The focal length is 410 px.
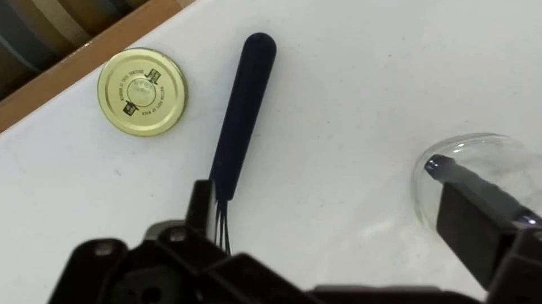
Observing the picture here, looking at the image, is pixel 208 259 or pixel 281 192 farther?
pixel 281 192

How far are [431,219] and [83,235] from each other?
0.938 feet

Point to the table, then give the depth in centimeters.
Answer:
(332, 207), 34.3 centimeters

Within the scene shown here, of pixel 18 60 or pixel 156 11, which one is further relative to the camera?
pixel 18 60

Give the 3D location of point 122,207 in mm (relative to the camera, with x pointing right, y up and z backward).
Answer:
(-122, -46, -335)

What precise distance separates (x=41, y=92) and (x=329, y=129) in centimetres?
24.5

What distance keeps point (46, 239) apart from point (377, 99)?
0.29 m

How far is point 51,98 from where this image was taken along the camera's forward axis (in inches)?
12.62

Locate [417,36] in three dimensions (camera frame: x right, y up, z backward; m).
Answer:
(0.109, 0.086, -0.314)

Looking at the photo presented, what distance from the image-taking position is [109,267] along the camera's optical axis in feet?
0.32

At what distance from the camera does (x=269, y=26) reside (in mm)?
309

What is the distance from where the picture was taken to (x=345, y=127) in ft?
1.07

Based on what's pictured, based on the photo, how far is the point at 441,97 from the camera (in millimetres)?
325

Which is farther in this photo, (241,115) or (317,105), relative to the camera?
(317,105)

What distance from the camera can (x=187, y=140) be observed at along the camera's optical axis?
32.5 cm

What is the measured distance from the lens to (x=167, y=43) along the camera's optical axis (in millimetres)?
310

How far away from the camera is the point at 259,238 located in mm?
346

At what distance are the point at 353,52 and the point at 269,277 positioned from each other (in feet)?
0.83
